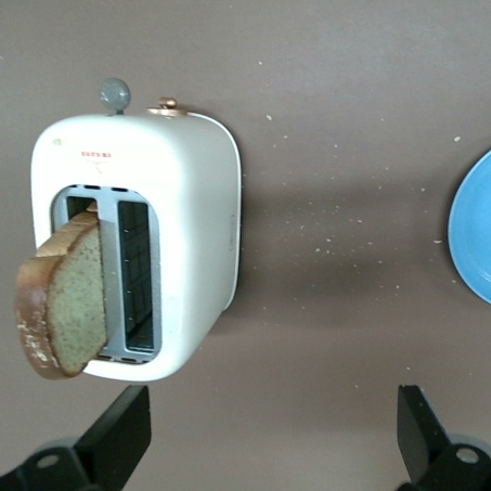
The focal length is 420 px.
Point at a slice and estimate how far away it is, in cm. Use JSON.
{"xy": [61, 309], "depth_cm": 28.2}
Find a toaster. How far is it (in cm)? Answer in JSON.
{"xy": [159, 170], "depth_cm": 30.6}
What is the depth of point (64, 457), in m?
0.10
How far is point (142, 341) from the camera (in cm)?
36.3
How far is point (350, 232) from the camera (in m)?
0.47
